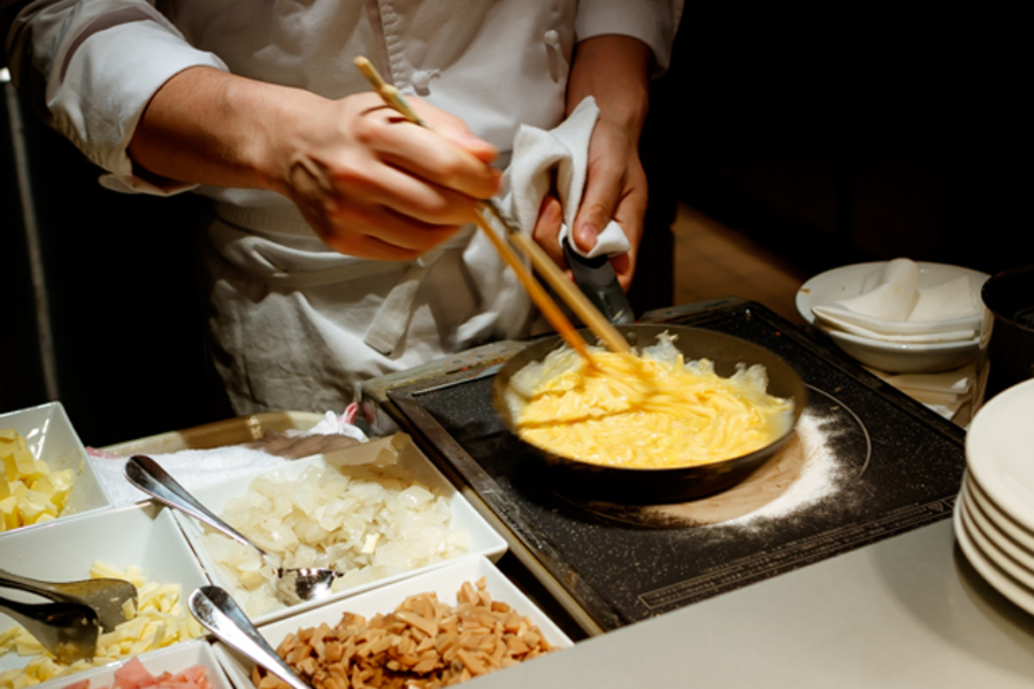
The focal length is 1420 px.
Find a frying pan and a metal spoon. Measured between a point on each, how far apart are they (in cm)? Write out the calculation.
Frying pan: pixel (658, 478), depth ≈ 90.4 cm
Metal spoon: pixel (187, 502), depth ≈ 96.9 cm
Difference in the image plane ≈ 31.6 cm
Depth difference = 96.9 - 90.4 = 6.5 cm
Distance = √(difference in the image plane² + depth difference²) = √(31.6² + 6.5²) = 32.3 cm
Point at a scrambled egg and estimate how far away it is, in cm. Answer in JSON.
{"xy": [645, 408], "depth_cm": 102.8}
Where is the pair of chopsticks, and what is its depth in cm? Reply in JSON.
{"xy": [527, 247], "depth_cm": 95.8}
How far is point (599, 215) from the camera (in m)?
1.17
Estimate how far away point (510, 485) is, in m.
0.97
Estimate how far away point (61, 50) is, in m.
1.10
